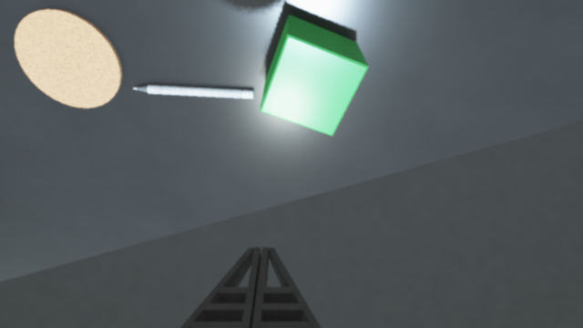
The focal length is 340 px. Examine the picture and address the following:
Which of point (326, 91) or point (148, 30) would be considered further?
point (148, 30)

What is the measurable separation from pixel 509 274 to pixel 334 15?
2.182m

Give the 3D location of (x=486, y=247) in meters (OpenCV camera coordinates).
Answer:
(1.030, 0.440, 1.818)

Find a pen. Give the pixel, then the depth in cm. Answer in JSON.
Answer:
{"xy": [197, 91], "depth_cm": 31.6}

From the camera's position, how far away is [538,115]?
33.5 cm

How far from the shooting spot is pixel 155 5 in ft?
0.922

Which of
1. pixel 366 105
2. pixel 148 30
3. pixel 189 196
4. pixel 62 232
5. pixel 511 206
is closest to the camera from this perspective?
pixel 148 30

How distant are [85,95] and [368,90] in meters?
0.265

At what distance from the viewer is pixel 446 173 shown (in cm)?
153.9

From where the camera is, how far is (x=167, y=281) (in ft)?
6.584

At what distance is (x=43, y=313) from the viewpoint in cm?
221.5

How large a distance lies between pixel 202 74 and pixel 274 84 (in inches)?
3.71

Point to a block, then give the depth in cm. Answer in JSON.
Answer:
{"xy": [312, 76], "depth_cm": 25.0}

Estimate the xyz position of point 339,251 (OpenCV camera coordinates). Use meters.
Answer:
(0.256, 0.465, 1.844)

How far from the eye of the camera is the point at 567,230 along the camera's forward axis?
5.717 feet

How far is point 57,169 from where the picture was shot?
0.378 m

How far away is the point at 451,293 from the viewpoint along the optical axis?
80.96 inches

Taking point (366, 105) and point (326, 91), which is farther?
point (366, 105)

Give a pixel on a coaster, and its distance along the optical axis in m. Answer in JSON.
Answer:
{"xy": [67, 57], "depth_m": 0.302}

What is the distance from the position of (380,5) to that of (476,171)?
1.470m
